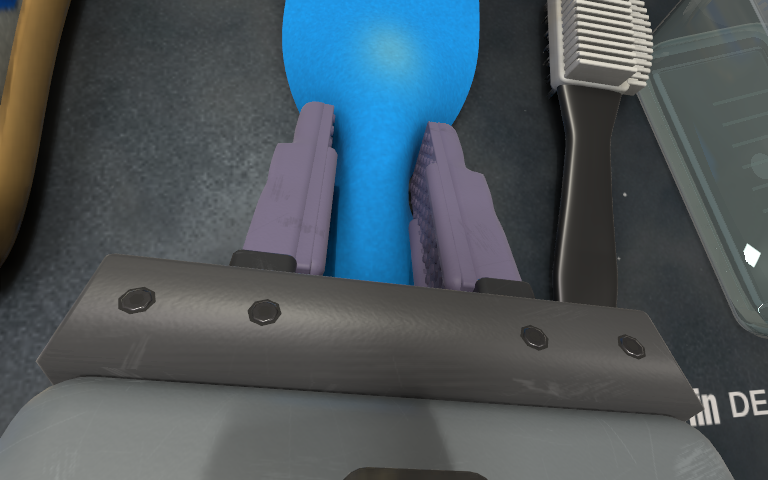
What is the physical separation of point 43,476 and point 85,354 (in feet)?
0.047

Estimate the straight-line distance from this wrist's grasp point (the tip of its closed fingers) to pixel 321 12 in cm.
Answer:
5.9

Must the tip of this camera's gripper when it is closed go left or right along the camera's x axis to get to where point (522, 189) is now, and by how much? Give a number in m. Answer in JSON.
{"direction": "right", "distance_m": 0.060}

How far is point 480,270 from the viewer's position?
0.298 ft

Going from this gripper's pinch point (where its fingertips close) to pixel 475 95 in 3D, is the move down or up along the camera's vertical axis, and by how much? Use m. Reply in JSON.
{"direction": "up", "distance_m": 0.028}

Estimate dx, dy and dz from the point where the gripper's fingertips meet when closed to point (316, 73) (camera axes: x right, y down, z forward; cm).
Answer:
(-2.1, -2.7, 0.0)

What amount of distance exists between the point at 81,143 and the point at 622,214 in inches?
8.32

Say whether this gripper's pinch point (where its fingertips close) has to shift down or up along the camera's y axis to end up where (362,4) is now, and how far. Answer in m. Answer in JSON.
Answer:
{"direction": "up", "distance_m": 0.059}

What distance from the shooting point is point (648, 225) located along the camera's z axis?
176 mm

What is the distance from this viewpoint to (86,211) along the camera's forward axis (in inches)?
5.54

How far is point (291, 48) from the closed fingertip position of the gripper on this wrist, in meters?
0.052

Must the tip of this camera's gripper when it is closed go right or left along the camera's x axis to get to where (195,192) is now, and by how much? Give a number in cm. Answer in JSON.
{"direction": "left", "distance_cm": 6.4}

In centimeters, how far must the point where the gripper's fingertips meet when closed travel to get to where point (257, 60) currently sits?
6.1

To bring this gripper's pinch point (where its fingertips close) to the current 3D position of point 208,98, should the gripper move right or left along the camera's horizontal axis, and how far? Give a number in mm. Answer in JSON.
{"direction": "left", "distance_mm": 63}

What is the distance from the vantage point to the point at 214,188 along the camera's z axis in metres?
0.149

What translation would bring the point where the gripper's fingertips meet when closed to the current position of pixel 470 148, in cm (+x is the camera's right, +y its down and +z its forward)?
(3.9, -0.4, 2.0)

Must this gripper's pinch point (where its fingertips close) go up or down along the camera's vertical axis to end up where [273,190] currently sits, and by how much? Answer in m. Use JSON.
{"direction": "down", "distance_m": 0.022}

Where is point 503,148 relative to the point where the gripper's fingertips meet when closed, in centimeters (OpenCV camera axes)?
(5.3, -0.5, 2.3)

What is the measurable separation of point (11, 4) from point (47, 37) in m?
0.014

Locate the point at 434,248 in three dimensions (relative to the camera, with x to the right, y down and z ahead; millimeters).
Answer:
(14, 2, 114)
